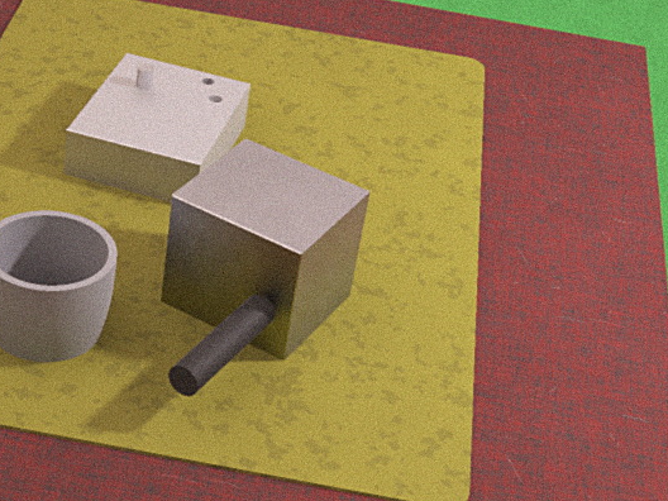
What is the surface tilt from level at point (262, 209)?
0 degrees
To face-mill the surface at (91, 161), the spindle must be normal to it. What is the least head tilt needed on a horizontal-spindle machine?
0 degrees
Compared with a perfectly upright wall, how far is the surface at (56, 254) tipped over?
5 degrees
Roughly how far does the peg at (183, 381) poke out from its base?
2.5 inches
